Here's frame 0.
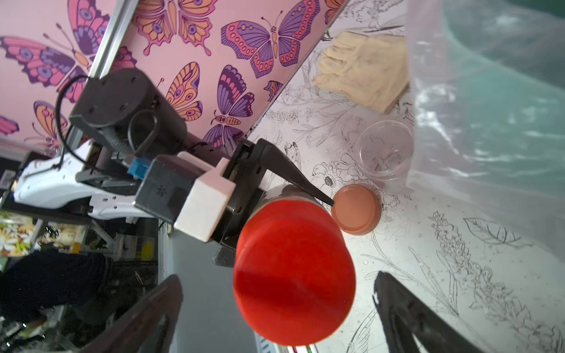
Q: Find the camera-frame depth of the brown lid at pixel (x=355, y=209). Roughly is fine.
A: 34 cm.
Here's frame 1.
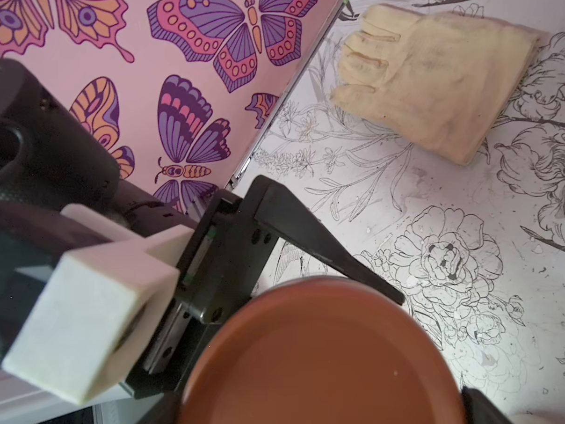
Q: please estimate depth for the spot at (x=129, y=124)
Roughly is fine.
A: 55 cm.
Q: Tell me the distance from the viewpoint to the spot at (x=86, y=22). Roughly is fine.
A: 45 cm.
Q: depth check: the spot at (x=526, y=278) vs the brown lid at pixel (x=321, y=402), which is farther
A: The spot at (x=526, y=278).
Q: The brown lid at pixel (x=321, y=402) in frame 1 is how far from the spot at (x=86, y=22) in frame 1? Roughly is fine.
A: 52 cm.
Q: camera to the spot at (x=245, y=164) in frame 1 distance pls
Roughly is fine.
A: 62 cm.
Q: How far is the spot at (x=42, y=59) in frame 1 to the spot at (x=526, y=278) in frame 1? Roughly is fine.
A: 61 cm.
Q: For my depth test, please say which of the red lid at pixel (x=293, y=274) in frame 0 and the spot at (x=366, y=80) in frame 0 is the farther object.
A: The spot at (x=366, y=80) in frame 0.
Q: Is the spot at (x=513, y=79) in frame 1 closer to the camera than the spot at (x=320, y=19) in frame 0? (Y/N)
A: Y.
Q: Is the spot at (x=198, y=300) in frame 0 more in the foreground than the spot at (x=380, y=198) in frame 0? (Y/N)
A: N.
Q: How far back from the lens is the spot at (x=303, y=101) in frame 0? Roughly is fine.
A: 53 cm.
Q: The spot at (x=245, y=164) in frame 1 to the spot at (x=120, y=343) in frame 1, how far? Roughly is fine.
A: 55 cm.
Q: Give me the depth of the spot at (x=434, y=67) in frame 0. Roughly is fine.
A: 9 cm.
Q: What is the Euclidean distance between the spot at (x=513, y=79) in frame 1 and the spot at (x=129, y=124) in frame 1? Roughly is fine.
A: 53 cm.
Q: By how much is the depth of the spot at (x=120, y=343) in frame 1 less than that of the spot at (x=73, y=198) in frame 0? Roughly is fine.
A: 24 cm.
